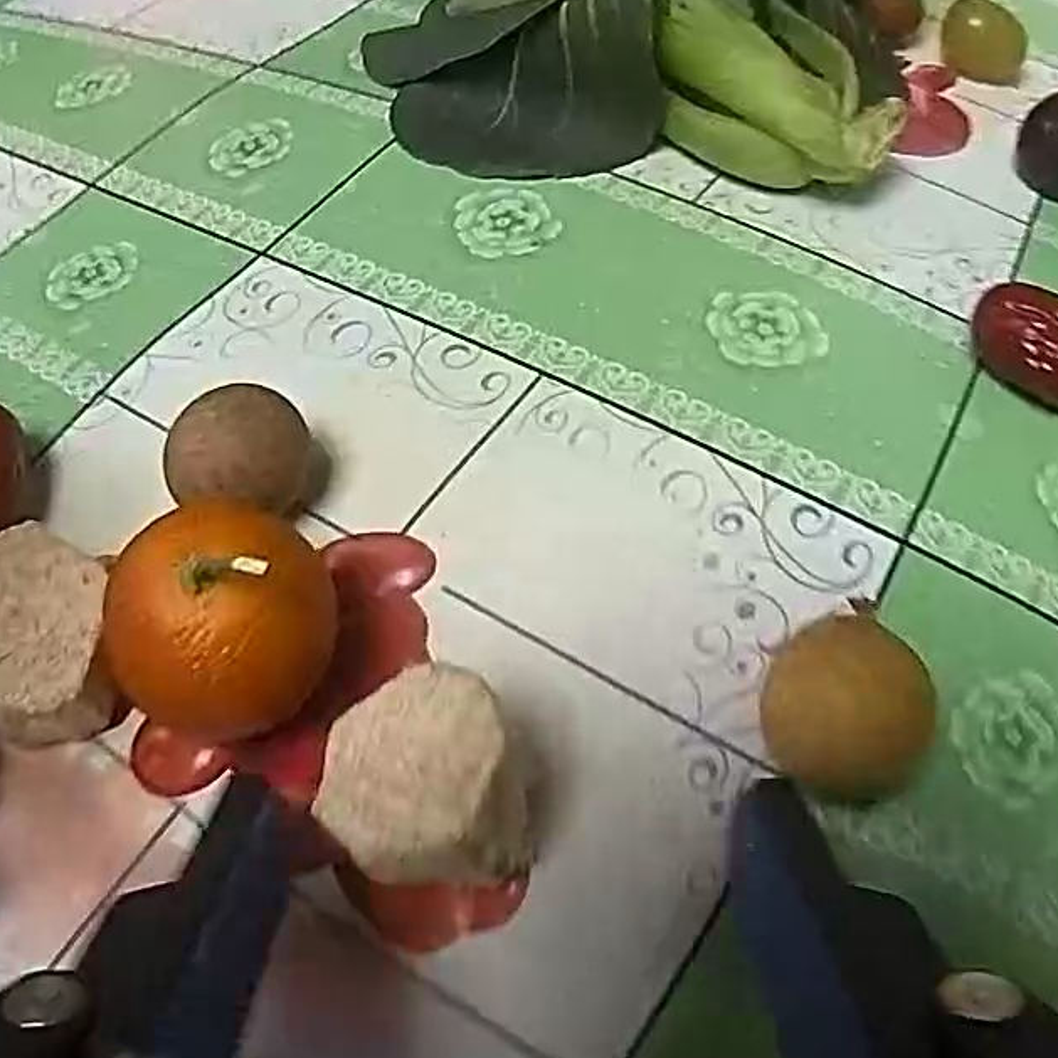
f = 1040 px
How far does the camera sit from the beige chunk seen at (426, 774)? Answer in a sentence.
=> Along the camera's viewing axis, the beige chunk seen at (426, 774) is 116 millimeters out.
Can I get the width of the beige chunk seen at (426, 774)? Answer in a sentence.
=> From the image, the width of the beige chunk seen at (426, 774) is estimated at 25 millimeters.
